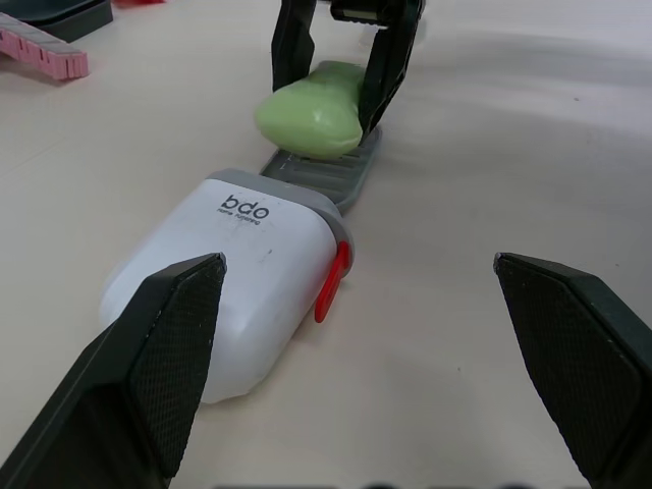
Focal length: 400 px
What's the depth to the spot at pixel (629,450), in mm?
about 61 mm
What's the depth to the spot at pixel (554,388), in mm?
about 78 mm
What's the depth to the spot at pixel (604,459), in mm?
about 65 mm
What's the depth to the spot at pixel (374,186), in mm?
about 229 mm
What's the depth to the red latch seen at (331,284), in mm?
about 152 mm
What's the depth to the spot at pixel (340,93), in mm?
about 205 mm
